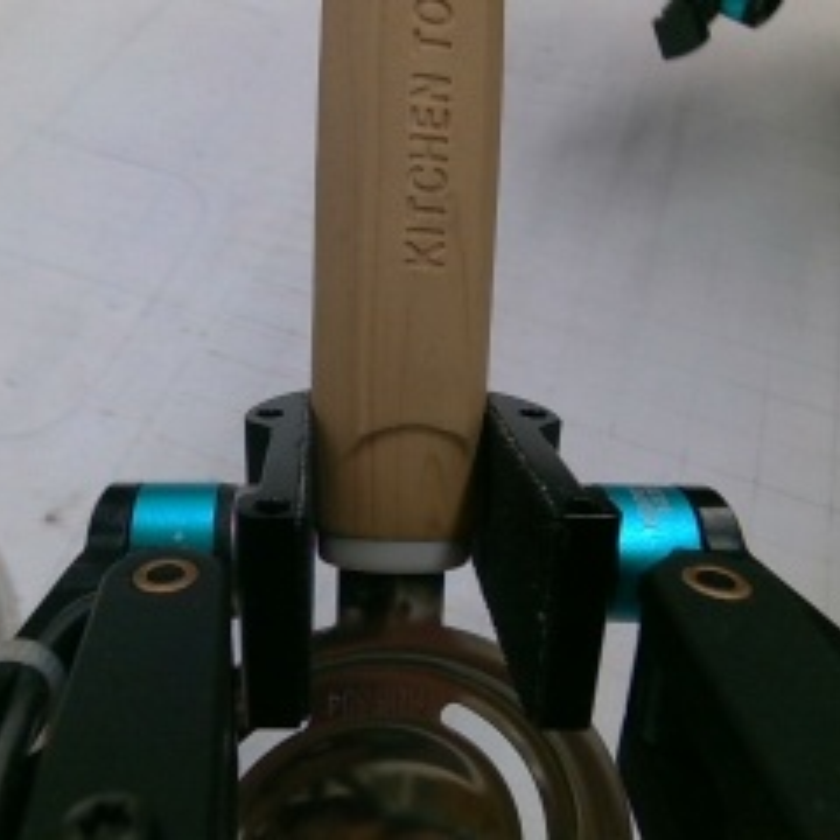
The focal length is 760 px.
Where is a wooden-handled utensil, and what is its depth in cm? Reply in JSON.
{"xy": [404, 260], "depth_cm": 8.6}
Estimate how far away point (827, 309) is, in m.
0.293
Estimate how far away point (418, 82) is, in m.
0.086
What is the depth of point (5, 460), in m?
0.252
